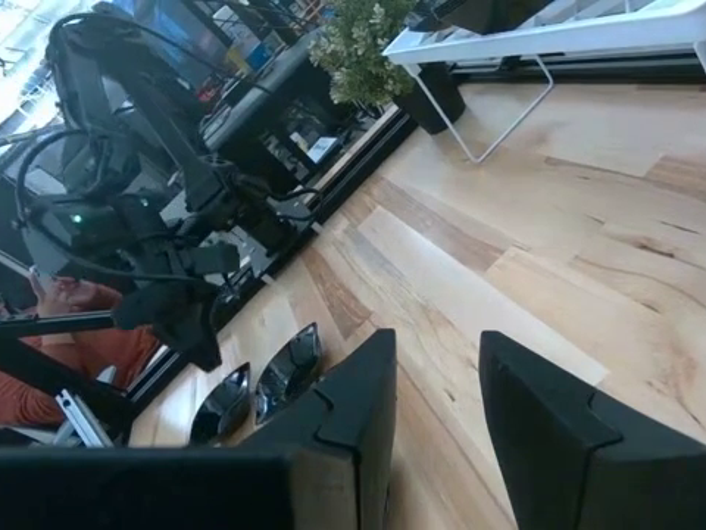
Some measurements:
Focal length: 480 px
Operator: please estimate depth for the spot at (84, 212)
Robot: Roughly 479 mm.
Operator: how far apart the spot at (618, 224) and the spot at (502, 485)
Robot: Straight line: 195 mm.
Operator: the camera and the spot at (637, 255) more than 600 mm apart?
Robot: No.
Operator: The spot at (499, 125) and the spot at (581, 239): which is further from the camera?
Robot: It's the spot at (499, 125).
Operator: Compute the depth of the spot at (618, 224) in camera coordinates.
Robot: The camera is 323 mm from the spot at (618, 224).
